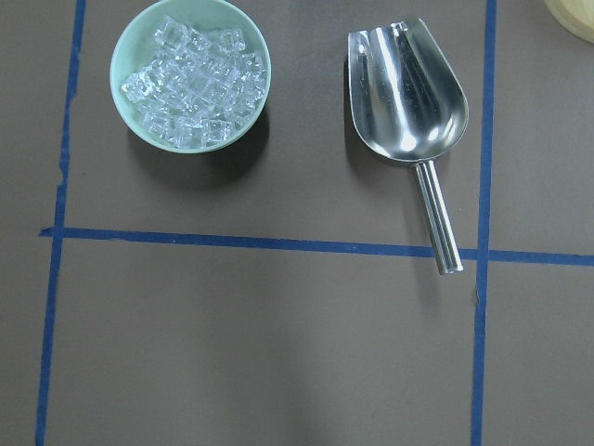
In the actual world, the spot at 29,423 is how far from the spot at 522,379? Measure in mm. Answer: about 458 mm
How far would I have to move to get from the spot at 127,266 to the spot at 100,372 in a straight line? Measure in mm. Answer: about 101 mm
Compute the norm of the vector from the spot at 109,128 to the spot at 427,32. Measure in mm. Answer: about 309 mm
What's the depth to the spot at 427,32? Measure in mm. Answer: about 383 mm
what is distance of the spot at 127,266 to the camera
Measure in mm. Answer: about 406 mm
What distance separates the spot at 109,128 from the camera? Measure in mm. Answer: about 414 mm
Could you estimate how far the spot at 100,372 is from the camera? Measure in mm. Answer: about 401 mm
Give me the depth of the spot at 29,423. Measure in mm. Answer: about 400 mm
